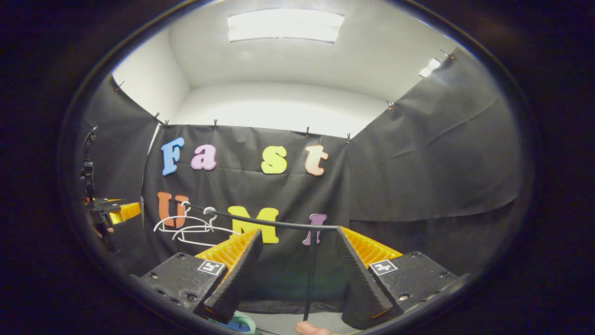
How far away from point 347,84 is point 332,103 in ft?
1.86

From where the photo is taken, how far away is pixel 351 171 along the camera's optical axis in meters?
1.17

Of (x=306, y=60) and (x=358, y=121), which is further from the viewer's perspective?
(x=358, y=121)

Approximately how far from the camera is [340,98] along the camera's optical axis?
217.6 cm

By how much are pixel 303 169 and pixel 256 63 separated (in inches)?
74.71

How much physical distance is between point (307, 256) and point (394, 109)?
4.179ft

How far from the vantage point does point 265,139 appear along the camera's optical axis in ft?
3.79

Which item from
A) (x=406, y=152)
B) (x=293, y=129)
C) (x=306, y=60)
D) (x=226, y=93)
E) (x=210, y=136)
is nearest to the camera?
(x=406, y=152)

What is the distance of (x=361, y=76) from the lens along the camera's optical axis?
183.2 cm

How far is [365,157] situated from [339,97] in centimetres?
176.0

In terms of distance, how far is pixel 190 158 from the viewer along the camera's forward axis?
3.113ft

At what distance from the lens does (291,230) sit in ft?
3.17

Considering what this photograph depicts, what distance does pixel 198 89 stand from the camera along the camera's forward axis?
1.71 metres

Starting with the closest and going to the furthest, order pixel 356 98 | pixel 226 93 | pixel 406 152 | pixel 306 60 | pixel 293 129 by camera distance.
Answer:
pixel 406 152
pixel 293 129
pixel 306 60
pixel 226 93
pixel 356 98

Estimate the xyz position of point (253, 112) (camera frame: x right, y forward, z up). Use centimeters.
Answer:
(-59.6, 173.6, 85.7)

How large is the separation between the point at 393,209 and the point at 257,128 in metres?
1.18

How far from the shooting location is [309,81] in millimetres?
2028

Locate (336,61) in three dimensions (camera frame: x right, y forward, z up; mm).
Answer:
(544, 1567, 1827)

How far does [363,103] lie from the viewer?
7.462 ft

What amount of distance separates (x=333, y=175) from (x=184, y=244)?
132.2 cm

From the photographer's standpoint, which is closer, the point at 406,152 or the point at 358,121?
the point at 406,152

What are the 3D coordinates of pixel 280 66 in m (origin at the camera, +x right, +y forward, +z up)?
(-0.281, 1.672, 1.749)

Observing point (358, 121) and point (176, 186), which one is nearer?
point (176, 186)
